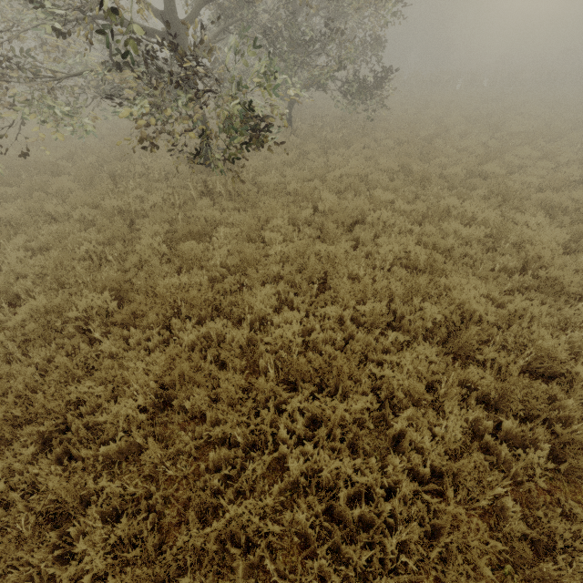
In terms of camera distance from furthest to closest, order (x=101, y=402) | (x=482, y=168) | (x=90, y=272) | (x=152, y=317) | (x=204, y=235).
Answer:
(x=482, y=168)
(x=204, y=235)
(x=90, y=272)
(x=152, y=317)
(x=101, y=402)

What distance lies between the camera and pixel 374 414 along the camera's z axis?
12.3ft

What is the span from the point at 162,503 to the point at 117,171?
10120mm

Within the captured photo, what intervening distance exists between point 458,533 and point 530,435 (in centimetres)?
184

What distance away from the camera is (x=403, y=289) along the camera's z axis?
529 centimetres

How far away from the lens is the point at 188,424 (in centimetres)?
383

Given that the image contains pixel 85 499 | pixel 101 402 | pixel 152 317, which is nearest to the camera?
pixel 85 499

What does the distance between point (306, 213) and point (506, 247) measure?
15.0 ft

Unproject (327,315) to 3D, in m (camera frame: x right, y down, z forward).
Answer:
(0.62, 0.42, 5.03)

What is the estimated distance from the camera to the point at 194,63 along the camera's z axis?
604 cm

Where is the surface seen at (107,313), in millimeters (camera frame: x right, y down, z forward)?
(-3419, 414, 5402)

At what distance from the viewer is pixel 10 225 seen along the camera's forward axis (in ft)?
24.5

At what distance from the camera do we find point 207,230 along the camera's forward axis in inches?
286

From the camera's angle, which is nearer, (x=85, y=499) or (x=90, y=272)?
(x=85, y=499)

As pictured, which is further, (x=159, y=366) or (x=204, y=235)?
(x=204, y=235)

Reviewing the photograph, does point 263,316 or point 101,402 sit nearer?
point 101,402

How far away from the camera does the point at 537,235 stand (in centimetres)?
627

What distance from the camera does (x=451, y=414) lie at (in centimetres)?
350

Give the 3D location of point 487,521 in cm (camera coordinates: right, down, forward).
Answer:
(205, 240, 304)

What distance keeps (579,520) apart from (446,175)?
10.1m

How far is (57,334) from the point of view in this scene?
183 inches

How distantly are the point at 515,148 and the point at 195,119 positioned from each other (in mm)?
12796
